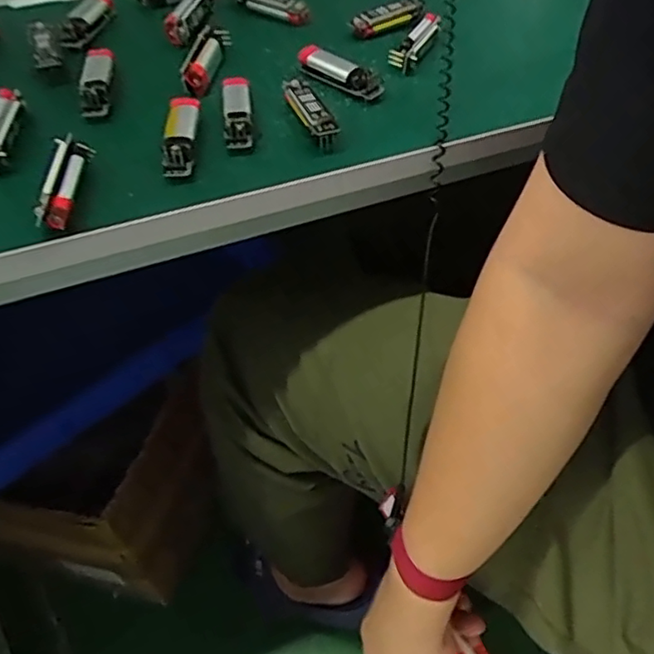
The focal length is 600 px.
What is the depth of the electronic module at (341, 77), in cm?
41.1
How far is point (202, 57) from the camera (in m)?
0.405
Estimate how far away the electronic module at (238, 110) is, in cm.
37.1
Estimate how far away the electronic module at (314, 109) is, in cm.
38.1
